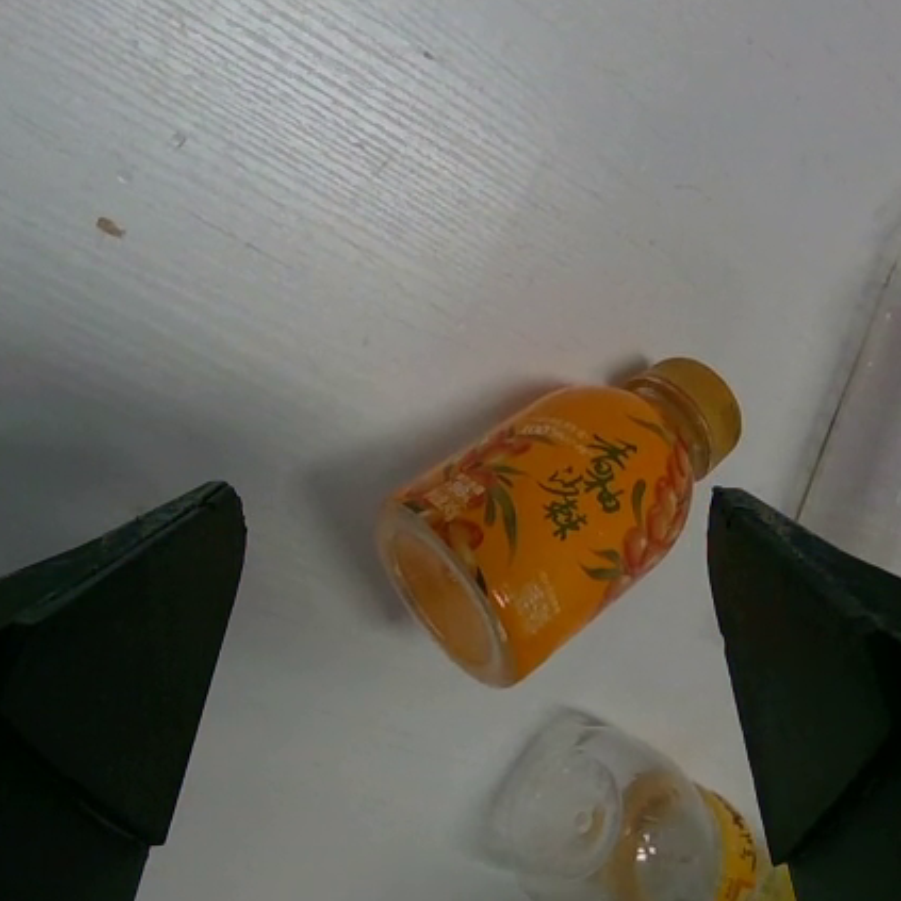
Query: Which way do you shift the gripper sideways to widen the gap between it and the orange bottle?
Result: left
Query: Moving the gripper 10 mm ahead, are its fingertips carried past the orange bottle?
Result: no
